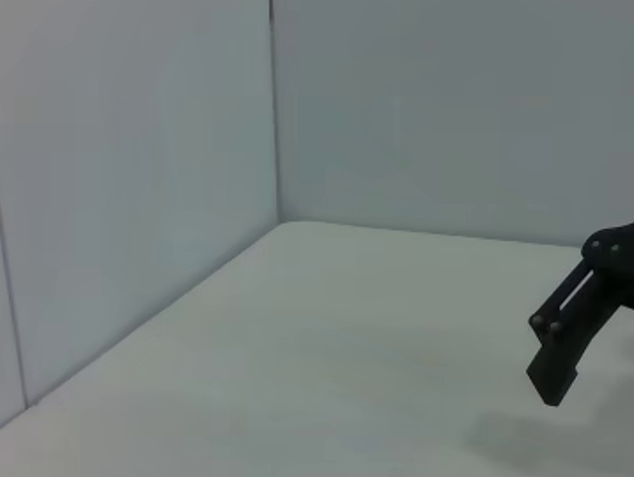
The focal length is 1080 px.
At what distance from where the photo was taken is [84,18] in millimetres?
669

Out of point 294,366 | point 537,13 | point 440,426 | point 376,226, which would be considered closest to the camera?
point 440,426

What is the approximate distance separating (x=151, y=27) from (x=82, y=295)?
18.8cm

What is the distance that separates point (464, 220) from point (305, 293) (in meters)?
0.183

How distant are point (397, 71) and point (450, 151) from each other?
8.0cm

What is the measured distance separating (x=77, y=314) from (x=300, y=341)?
6.10 inches

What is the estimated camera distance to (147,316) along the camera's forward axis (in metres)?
0.785

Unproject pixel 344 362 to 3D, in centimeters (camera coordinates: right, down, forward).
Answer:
(1.8, 8.3, 71.8)

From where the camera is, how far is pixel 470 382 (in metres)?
0.691

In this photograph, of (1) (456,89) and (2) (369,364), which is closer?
(2) (369,364)

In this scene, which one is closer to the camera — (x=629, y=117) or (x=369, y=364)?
(x=369, y=364)

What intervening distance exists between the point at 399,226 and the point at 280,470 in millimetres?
406

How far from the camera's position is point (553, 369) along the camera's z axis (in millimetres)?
462

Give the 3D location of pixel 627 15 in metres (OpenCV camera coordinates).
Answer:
(0.233, -0.167, 0.828)

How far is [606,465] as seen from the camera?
595mm

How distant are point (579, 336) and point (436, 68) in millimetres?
463

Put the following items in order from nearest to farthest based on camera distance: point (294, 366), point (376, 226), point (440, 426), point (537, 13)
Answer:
point (440, 426) < point (294, 366) < point (537, 13) < point (376, 226)

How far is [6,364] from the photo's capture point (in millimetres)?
637

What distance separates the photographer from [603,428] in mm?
633

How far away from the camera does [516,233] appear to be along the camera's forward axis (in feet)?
3.054

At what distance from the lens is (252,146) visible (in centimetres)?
91.1

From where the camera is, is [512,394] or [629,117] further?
[629,117]

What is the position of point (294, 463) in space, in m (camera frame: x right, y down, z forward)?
(-0.012, 0.126, 0.599)
